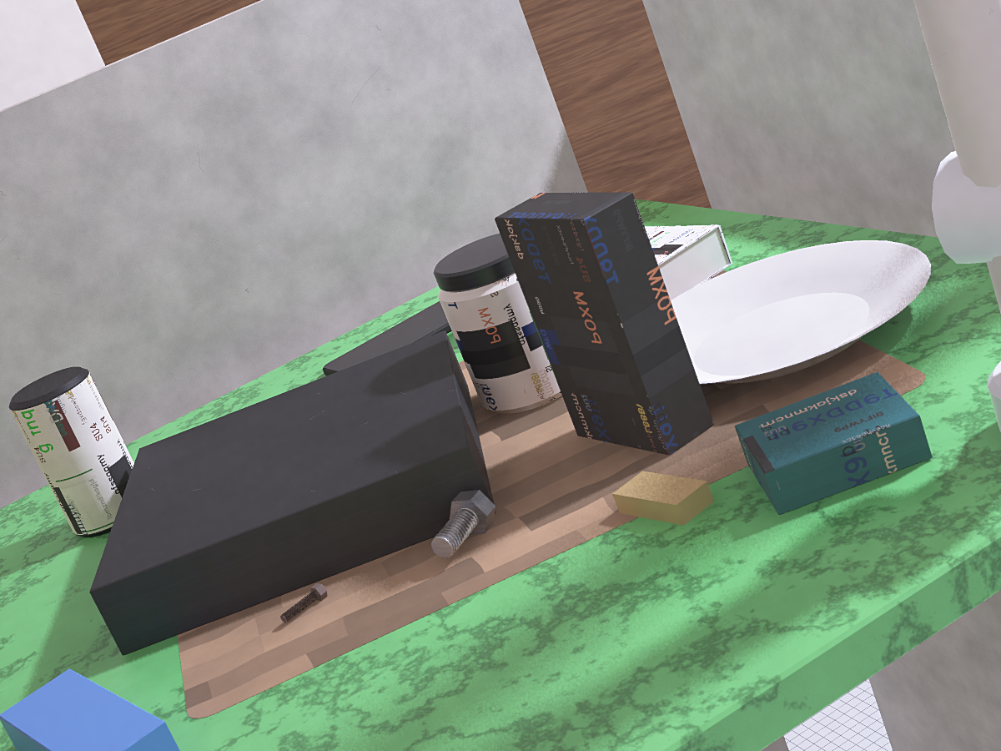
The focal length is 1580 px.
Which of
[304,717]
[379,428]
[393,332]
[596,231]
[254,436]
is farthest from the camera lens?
[393,332]

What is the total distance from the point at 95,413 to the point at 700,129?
0.711 m

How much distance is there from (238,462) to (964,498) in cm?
52.2

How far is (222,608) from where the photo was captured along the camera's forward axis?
39.89 inches

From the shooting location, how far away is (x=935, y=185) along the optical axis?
2.666 ft

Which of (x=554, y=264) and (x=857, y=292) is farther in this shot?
(x=857, y=292)

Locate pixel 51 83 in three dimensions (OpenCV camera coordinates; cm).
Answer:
(-90.1, -58.5, 317.8)

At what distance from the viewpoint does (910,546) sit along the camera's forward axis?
0.795m

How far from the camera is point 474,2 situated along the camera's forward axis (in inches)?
63.03

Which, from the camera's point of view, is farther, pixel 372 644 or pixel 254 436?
pixel 254 436

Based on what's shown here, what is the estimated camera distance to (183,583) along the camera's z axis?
3.298ft

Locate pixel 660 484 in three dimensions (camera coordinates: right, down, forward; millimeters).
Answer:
(94, 64, 930)

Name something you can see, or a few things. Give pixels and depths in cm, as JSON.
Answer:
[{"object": "box", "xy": [832, 442], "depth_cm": 86.6}]

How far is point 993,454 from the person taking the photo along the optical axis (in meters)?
0.849

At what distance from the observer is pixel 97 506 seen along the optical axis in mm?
1229

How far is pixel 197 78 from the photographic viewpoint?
1495mm

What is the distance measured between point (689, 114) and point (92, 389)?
70.5cm

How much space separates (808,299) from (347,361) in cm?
44.0
